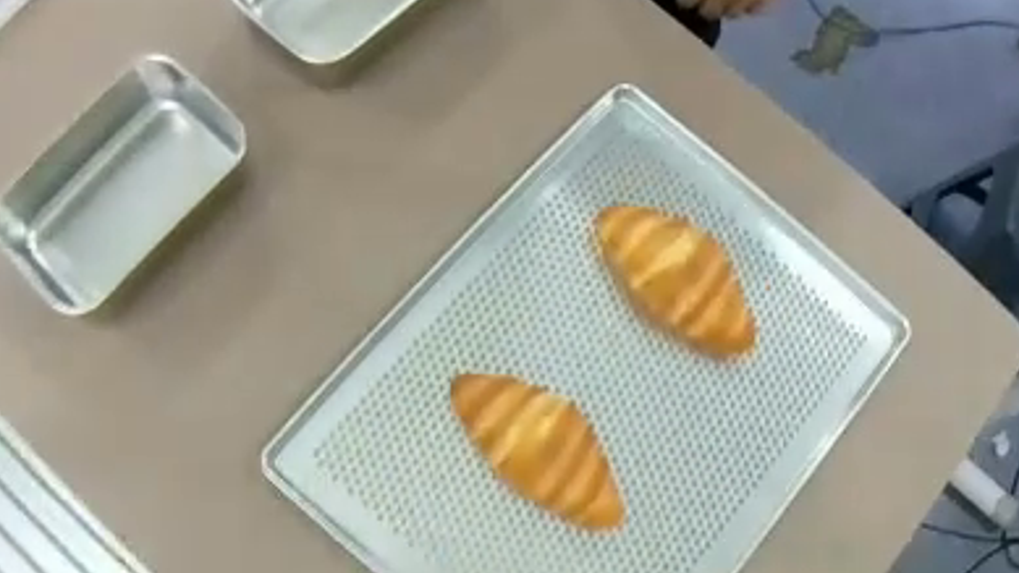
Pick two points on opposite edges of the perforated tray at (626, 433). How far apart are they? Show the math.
Actual size ≈ 30.9 cm
Edges: (433, 268), (757, 545)
Size in the image = sqrt((757 - 433)^2 + (545 - 268)^2) = 426 px
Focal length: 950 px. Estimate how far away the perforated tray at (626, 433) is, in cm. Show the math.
Distance = focal length * actual size / size in the image = 950 * 30.9 / 426 = 68.9 cm
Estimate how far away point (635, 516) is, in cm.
66.7
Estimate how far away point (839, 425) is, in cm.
69.9
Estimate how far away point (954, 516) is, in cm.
166.6
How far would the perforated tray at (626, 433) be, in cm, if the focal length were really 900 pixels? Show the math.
Distance = focal length * actual size / size in the image = 900 * 30.9 / 426 = 65.3 cm
